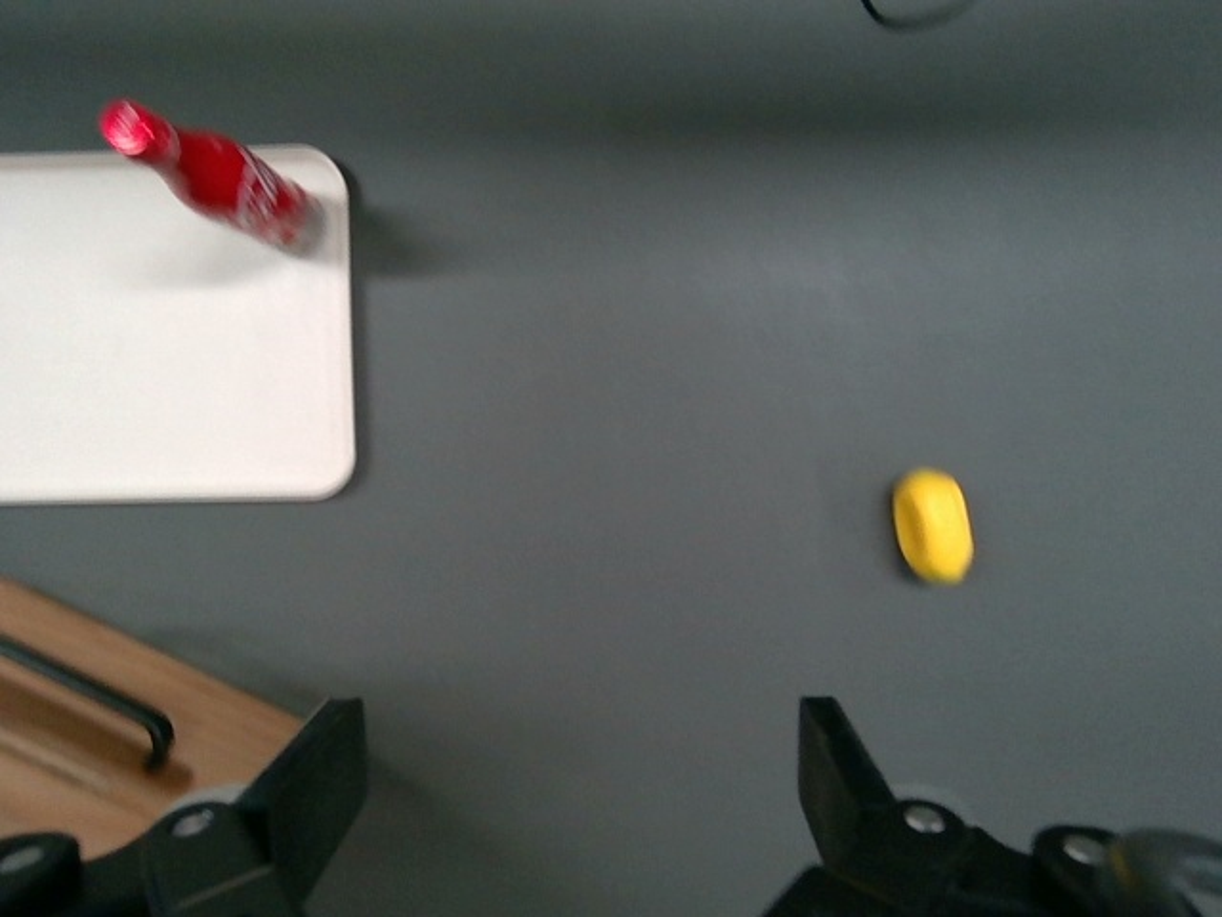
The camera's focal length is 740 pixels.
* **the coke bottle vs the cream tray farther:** the cream tray
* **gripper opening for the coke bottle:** 0.048 m
